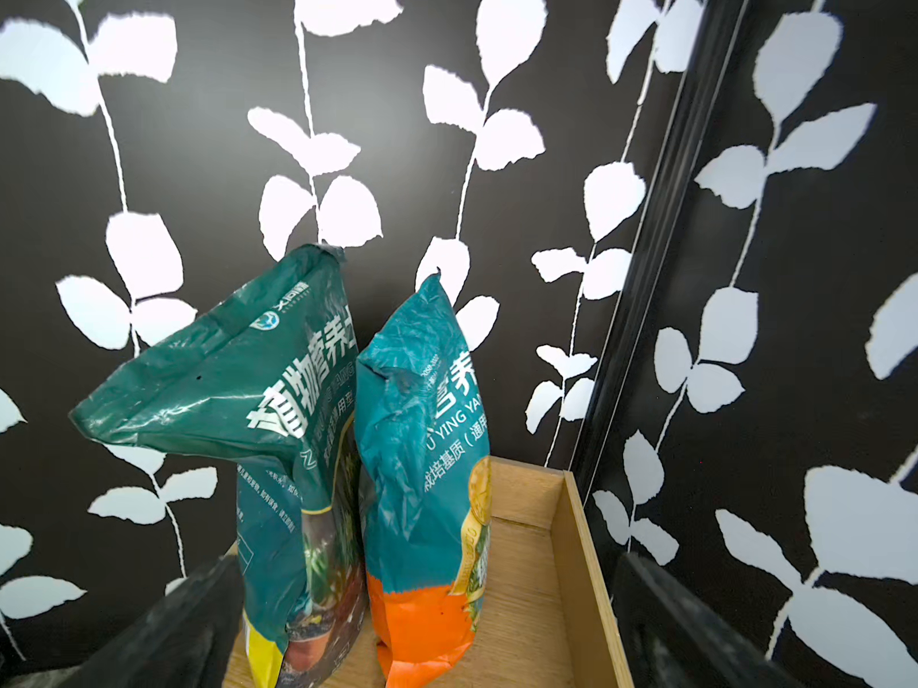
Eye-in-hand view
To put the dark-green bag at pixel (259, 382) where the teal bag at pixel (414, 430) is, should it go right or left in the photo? right
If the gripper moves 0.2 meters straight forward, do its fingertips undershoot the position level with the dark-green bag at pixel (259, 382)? no
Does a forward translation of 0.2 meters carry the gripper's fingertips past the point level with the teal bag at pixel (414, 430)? yes
